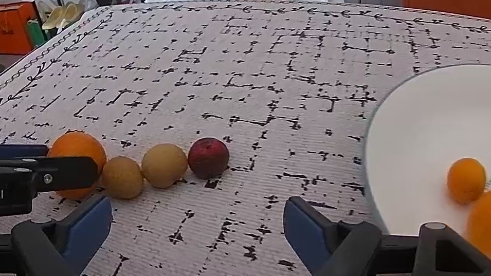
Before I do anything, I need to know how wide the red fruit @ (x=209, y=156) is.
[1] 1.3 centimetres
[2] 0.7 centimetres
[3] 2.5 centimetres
3
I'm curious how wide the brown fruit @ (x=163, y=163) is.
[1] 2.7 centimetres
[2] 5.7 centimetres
1
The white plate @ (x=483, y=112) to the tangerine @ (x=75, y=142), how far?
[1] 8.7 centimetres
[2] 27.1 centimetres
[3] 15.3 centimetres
2
